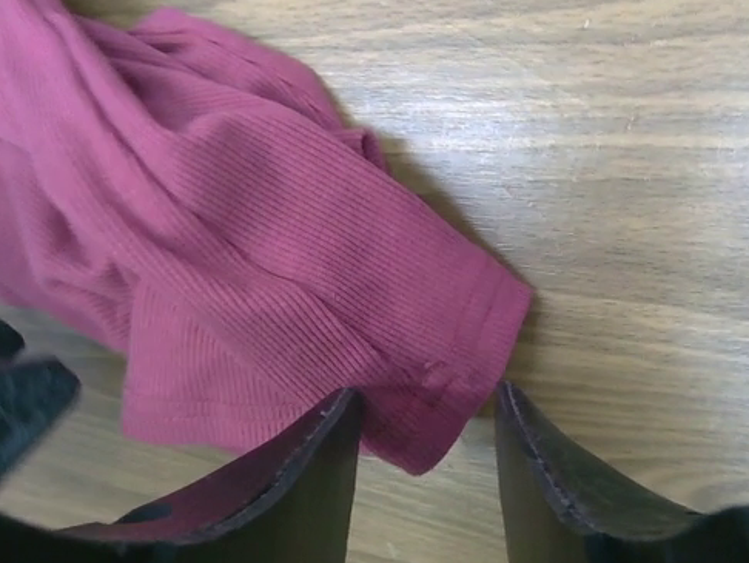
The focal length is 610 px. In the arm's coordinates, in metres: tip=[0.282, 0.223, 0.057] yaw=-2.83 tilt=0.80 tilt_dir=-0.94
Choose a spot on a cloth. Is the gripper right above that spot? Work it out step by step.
Cloth: at (228, 242)
Going straight down, the gripper lands at: (437, 392)
Gap right in the image ≈ -0.048 m
Gap up in the image ≈ 0.039 m
Image right, in the arm's axes = (cos(yaw), sin(yaw)) = (cos(-2.83), sin(-2.83)) = (-0.952, -0.307)
Image up, in the arm's axes = (-sin(yaw), cos(yaw)) = (0.307, -0.952)
Move = gap right · image right + gap up · image up = -0.048 · (-0.952, -0.307) + 0.039 · (0.307, -0.952) = (0.058, -0.022) m
Goal = tip + move = (0.282, 0.223) + (0.058, -0.022) = (0.340, 0.201) m
Distance to move = √(0.058² + (-0.022)²) = 0.062 m
Lined up (within 0.02 m)? 0.062 ≥ 0.02, so no
